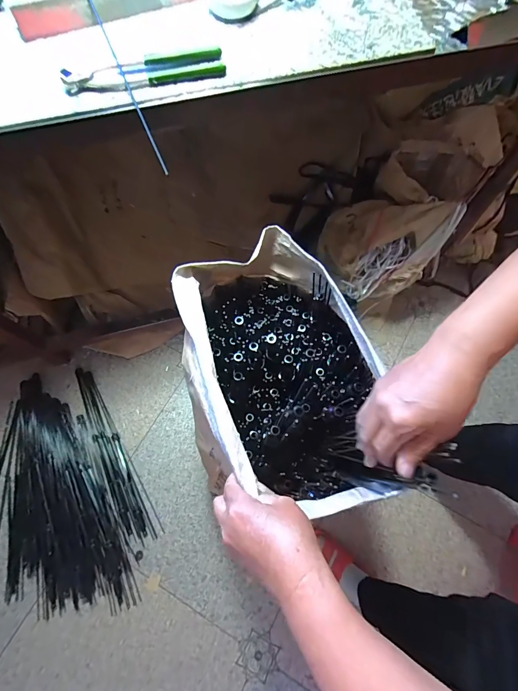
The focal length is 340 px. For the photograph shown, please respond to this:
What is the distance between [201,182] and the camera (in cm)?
110.4

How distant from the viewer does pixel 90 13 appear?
456mm

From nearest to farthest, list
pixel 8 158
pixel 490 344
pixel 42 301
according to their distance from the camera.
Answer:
pixel 490 344 → pixel 8 158 → pixel 42 301

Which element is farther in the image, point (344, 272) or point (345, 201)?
point (345, 201)

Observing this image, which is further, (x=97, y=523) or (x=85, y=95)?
(x=97, y=523)

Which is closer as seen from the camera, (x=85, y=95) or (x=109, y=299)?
(x=85, y=95)

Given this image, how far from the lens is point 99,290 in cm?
107.0

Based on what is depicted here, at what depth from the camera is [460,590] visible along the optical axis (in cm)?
92.2

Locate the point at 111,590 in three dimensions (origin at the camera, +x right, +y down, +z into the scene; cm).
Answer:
(-39.7, 65.8, 91.2)

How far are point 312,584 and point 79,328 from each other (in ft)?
3.338

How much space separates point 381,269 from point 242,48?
2.009 feet

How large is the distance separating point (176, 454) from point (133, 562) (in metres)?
0.297

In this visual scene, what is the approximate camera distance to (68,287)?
3.326ft

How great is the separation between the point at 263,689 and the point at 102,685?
1.332ft

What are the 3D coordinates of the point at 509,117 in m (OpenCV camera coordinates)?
(0.718, -0.655, 0.972)

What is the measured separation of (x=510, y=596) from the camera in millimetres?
898

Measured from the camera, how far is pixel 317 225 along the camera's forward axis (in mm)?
1204

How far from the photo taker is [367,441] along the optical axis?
12.91 inches

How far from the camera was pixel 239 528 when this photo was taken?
0.948ft

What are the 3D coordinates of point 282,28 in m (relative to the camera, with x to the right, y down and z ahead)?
(0.033, -0.455, 0.486)

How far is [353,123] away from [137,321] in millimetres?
816

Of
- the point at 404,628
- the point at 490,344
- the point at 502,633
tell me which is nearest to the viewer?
the point at 490,344

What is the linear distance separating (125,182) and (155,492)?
953 mm
